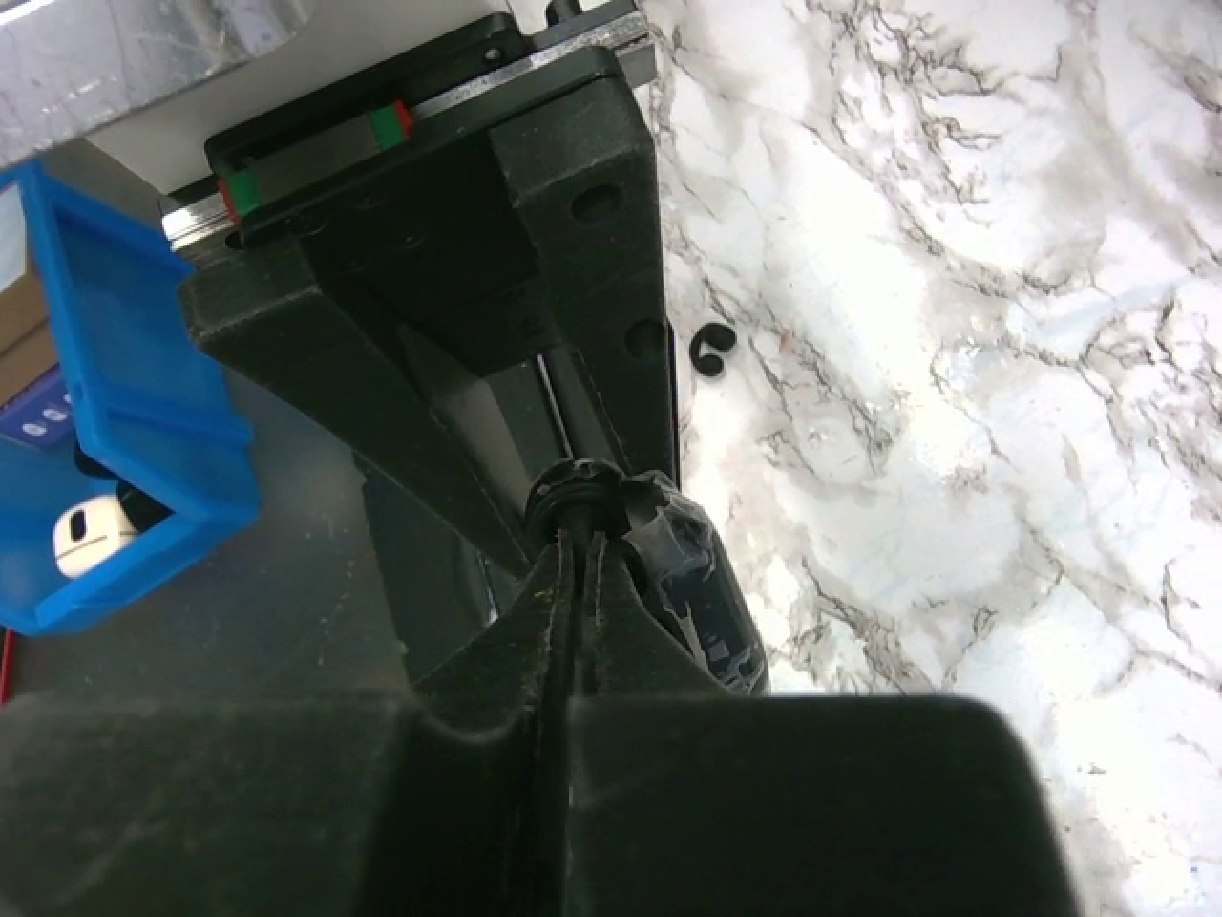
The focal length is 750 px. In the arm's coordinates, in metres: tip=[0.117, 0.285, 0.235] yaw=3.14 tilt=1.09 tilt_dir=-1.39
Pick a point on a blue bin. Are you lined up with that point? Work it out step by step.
Blue bin: pixel (155, 419)
Where the gripper would land if it went straight down: (756, 585)
Error right in the picture: about -0.302 m
Error up in the picture: about 0.091 m
Picture right, in the arm's axes = (cos(yaw), sin(yaw)) = (cos(3.14), sin(3.14)) = (-1.000, 0.002)
Picture up, in the arm's axes = (-sin(yaw), cos(yaw)) = (-0.002, -1.000)
Move = error right * picture right + error up * picture up = -0.302 * (-1.000, 0.002) + 0.091 * (-0.002, -1.000) = (0.302, -0.092) m
Goal = tip + move = (0.117, 0.285) + (0.302, -0.092) = (0.419, 0.193) m
Distance to move = sqrt(0.302^2 + (-0.092)^2) = 0.316 m
Lined up (within 0.02 m)? 0.316 >= 0.02, so no
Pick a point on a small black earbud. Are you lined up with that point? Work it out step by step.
Small black earbud: pixel (718, 335)
Where the gripper would land if it went straight down: (756, 585)
Error right in the picture: about -0.012 m
Error up in the picture: about 0.123 m
Picture right, in the arm's axes = (cos(yaw), sin(yaw)) = (cos(3.14), sin(3.14)) = (-1.000, 0.002)
Picture up, in the arm's axes = (-sin(yaw), cos(yaw)) = (-0.002, -1.000)
Move = error right * picture right + error up * picture up = -0.012 * (-1.000, 0.002) + 0.123 * (-0.002, -1.000) = (0.012, -0.123) m
Goal = tip + move = (0.117, 0.285) + (0.012, -0.123) = (0.129, 0.162) m
Distance to move = sqrt(0.012^2 + (-0.123)^2) = 0.124 m
Lined up (within 0.02 m)? 0.124 >= 0.02, so no
